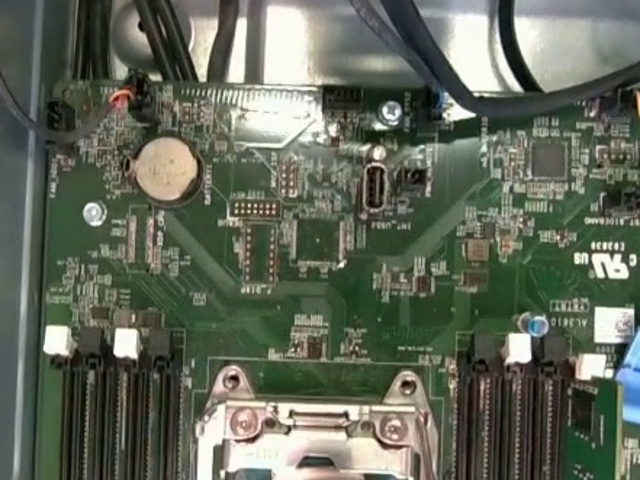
<question>i need the depth for the motherboard at (277, 263)
(1) 10.6cm (2) 18.5cm (3) 32.2cm (4) 56.2cm</question>
<answer>(2)</answer>
<question>i need the depth for the cover at (312, 431)
(1) 17.3cm (2) 32.0cm</question>
<answer>(1)</answer>
<question>i need the depth for the point at (126, 6)
(1) 20.8cm (2) 12.7cm (3) 4.7cm (4) 7.8cm</question>
<answer>(1)</answer>
<question>i need the depth for the point at (320, 48)
(1) 60.1cm (2) 35.2cm (3) 20.7cm</question>
<answer>(3)</answer>
